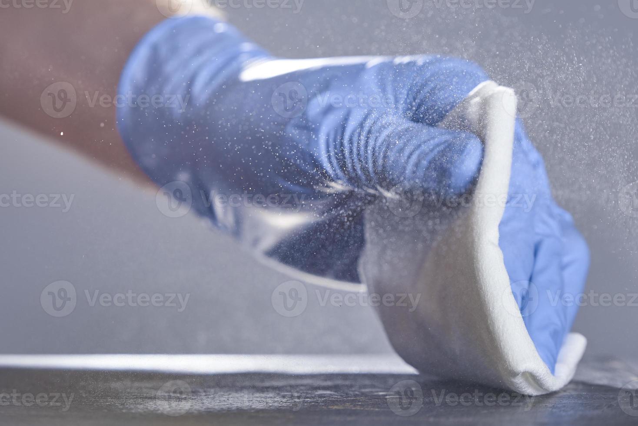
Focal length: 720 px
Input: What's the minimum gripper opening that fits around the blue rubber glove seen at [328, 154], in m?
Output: 0.085 metres
